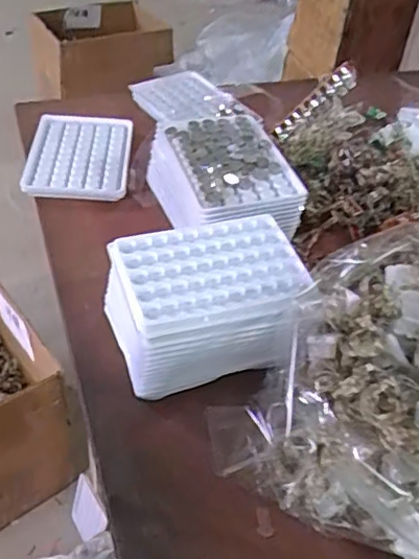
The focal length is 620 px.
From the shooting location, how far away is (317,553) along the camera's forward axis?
36.5 centimetres

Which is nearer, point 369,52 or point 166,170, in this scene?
point 166,170

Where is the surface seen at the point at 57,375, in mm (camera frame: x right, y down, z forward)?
(-230, 145, 947)

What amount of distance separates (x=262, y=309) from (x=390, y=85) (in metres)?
0.441

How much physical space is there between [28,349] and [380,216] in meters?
0.729

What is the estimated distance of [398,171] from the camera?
1.861 feet

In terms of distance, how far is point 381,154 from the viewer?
63.5 centimetres

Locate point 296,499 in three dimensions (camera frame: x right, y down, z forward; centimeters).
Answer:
(4.5, 11.5, 32.7)

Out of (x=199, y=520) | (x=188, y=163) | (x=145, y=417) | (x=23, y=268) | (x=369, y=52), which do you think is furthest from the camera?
(x=23, y=268)

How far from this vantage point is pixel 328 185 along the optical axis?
1.953 feet

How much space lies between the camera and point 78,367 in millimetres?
448

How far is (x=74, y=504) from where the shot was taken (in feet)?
3.609

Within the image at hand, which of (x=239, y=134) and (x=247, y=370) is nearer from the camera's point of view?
(x=247, y=370)

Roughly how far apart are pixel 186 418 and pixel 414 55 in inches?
46.74

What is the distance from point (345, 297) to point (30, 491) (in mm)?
838

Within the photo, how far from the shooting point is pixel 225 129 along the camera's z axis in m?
0.566

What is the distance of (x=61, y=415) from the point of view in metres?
1.007

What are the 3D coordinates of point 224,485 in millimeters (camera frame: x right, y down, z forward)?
(9, 128, 390)

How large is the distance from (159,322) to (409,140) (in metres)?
0.426

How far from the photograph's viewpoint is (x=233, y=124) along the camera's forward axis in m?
0.573

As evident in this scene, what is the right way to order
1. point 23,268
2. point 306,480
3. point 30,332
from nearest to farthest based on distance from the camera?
1. point 306,480
2. point 30,332
3. point 23,268

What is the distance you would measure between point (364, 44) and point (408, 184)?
0.947 m

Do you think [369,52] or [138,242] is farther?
[369,52]
